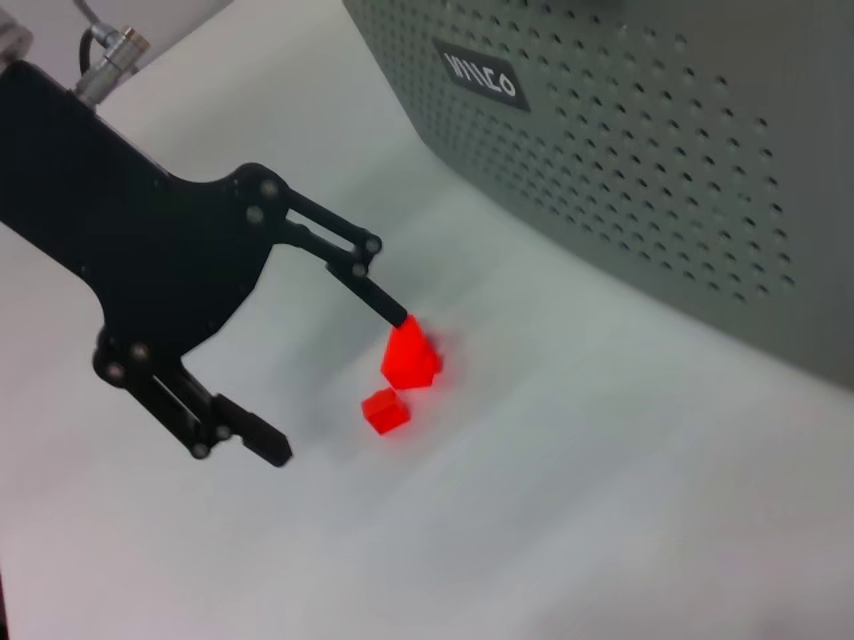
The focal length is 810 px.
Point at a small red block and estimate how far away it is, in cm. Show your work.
Pixel: (383, 410)
Edges: (373, 394), (396, 427)
Size in the image = √((396 − 373)² + (427 − 394)²) = 40 px
Physical size ≈ 1.7 cm
Depth = focal length × physical size / size in the image = 810 × 1.7 / 40 = 34.4 cm
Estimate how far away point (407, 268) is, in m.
0.409
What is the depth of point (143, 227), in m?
0.259
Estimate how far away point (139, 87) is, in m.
0.714
